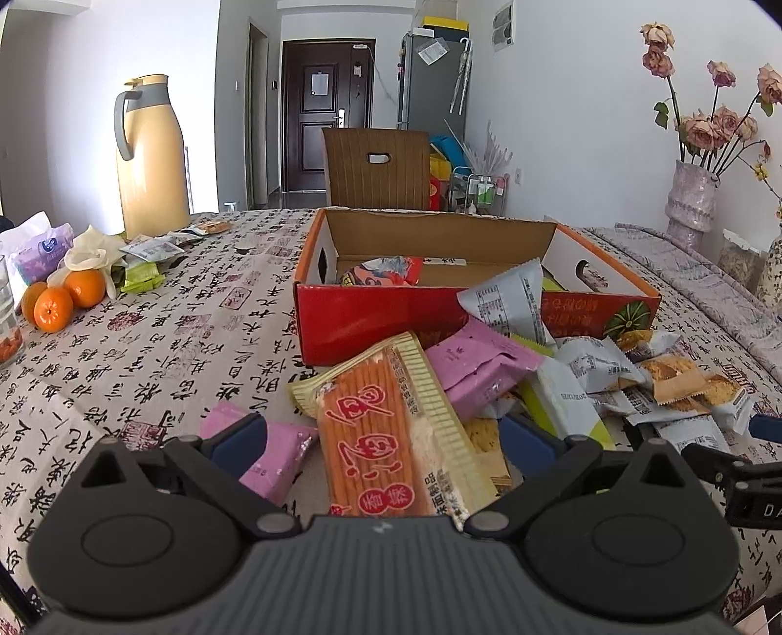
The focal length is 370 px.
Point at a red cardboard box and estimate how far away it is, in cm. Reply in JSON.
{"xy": [381, 313], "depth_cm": 25.3}
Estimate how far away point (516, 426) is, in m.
0.121
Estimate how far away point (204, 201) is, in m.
2.470
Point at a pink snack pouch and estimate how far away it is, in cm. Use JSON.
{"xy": [274, 457], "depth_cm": 17.8}
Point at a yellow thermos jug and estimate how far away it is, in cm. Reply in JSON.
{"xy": [149, 157], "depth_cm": 48.6}
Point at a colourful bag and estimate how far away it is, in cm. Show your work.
Pixel: (386, 271)
Edge pixels: (343, 272), (421, 270)
Span in pixels = √((421 - 343)² + (272 - 270)²) = 78 px
Real span ≈ 8.0 cm
Distance from the camera = focal length · real span / span in pixels = 370 · 8.0 / 78 = 37.9 cm
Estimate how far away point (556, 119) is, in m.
1.353
